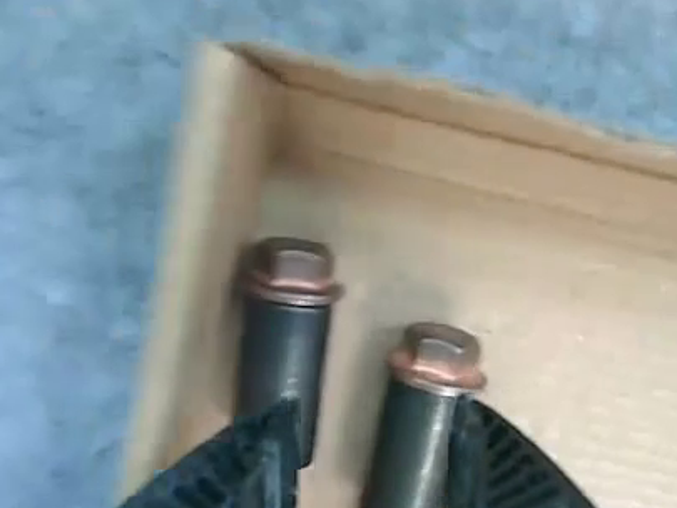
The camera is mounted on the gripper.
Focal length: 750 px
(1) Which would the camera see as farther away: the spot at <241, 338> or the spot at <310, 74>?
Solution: the spot at <241, 338>
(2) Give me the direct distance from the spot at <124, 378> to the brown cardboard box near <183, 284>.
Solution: around 6.6 cm
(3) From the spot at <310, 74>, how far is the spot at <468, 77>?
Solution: around 4.7 cm
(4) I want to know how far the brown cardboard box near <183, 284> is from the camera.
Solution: around 10.7 cm
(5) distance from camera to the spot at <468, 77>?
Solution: around 15.3 cm
